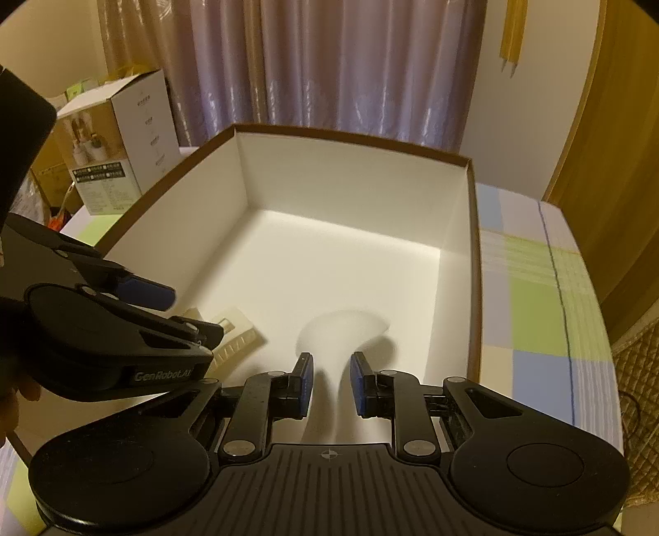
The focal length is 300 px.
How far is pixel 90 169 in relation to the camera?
309mm

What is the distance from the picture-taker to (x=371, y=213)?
0.32m

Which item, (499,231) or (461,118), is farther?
(461,118)

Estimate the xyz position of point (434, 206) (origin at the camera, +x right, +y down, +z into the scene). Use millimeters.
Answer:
(105, -78, 287)

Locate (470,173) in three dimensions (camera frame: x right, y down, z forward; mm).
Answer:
(121, -95, 230)

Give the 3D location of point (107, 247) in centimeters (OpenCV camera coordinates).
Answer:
(-15.8, -2.7, 17.8)

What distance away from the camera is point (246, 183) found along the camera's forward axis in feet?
1.10

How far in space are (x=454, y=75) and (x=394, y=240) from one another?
3.415ft

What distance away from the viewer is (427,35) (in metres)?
0.84

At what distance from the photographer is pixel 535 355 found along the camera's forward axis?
242 millimetres

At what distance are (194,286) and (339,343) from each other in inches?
5.93

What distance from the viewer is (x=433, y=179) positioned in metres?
0.27

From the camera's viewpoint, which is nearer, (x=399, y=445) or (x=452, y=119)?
(x=399, y=445)

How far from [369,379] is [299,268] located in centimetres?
21.7

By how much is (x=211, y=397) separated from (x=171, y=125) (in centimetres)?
45.9

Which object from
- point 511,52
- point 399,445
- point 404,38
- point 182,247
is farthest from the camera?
point 404,38

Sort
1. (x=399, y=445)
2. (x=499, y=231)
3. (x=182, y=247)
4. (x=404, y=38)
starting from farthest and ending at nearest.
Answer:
(x=404, y=38), (x=499, y=231), (x=182, y=247), (x=399, y=445)

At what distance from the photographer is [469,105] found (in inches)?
38.54

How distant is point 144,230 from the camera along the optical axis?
0.690 ft

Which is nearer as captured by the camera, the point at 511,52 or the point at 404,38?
the point at 511,52

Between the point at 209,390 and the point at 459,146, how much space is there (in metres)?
1.37

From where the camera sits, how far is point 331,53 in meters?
0.98

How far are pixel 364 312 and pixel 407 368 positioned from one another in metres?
0.06
